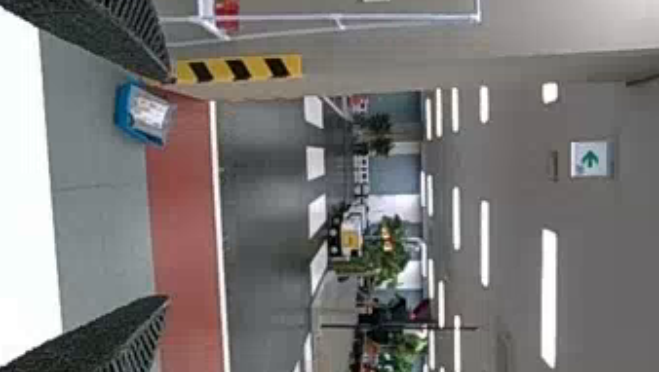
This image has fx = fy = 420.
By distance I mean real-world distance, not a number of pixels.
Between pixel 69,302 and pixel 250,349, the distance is 2391 millimeters.
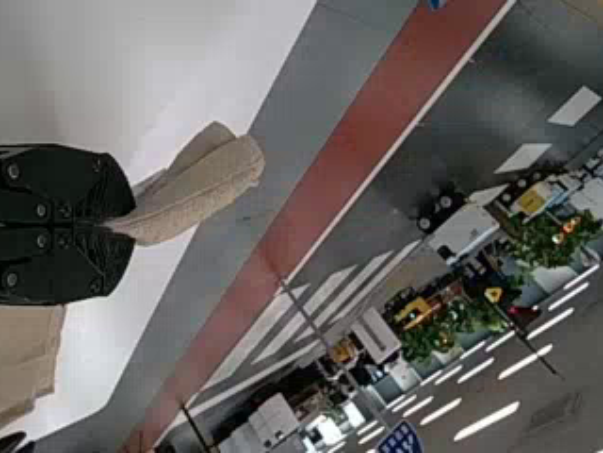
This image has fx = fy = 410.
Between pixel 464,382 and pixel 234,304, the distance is 9218 millimeters.
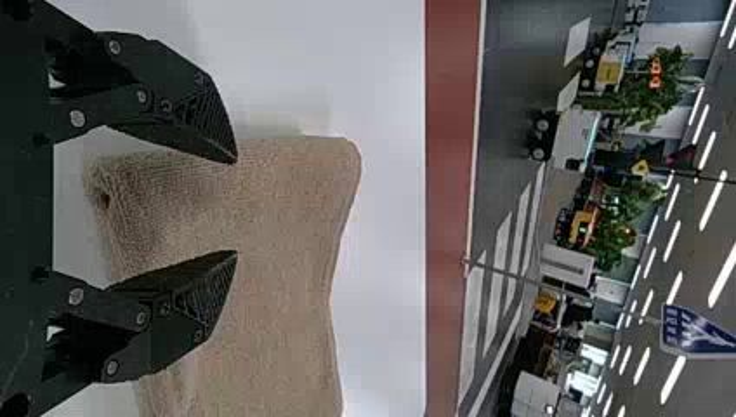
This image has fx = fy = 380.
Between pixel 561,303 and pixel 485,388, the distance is 3403 millimeters.
